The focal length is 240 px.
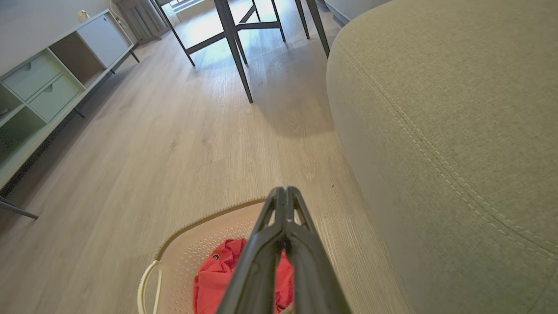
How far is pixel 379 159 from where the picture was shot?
0.991 feet

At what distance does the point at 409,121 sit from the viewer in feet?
0.83

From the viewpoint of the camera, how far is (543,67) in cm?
19.6

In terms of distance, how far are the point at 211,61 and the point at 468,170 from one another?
1791mm

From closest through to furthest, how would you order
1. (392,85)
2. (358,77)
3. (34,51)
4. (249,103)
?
1. (392,85)
2. (358,77)
3. (249,103)
4. (34,51)

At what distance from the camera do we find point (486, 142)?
0.642ft

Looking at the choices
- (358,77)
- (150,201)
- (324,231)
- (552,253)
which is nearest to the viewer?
(552,253)

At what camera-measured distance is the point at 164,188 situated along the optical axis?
89.0cm

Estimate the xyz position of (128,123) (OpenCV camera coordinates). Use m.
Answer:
(-0.915, -0.206, 1.469)

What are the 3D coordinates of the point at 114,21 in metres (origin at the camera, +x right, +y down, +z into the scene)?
(-1.598, -1.322, 2.292)

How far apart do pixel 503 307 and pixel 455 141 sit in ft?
0.45

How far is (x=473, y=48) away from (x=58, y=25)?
10.184 ft

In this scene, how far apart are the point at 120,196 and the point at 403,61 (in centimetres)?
106.2

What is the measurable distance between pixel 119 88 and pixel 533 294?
2581mm

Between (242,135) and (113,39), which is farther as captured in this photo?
(113,39)

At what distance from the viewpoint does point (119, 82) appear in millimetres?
2244

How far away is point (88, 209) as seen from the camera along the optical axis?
0.98 m

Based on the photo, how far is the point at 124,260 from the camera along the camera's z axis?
0.71 m

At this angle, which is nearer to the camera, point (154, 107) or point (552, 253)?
point (552, 253)

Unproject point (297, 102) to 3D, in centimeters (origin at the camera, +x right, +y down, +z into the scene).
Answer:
(7.6, -22.1, 96.3)

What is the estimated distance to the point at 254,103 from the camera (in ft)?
3.55

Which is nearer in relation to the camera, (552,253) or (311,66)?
(552,253)

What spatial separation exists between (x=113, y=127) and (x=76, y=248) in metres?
0.91
